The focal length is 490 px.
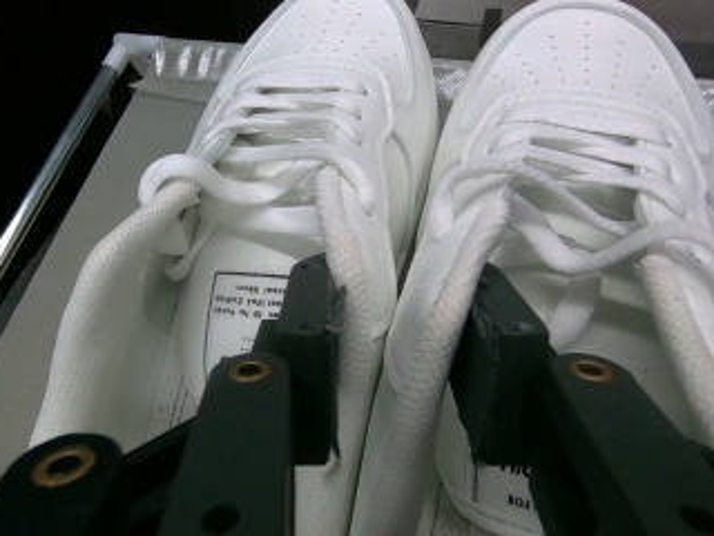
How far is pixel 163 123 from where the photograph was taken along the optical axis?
27.9 centimetres

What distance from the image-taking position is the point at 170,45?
0.302 meters

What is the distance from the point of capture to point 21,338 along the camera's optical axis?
23.2cm

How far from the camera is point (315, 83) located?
17.6cm

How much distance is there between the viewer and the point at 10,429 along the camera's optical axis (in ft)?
0.702

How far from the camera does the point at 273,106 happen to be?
170 mm

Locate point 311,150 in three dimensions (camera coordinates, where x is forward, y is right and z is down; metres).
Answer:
(0.149, -0.014, -0.036)

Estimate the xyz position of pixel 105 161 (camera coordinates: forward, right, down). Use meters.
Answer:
(0.272, -0.143, -0.060)

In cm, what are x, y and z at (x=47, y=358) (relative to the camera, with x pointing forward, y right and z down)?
(22.6, -14.6, 4.3)

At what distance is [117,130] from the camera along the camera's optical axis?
0.921ft

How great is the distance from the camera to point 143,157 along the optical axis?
271 millimetres

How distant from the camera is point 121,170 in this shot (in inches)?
10.59
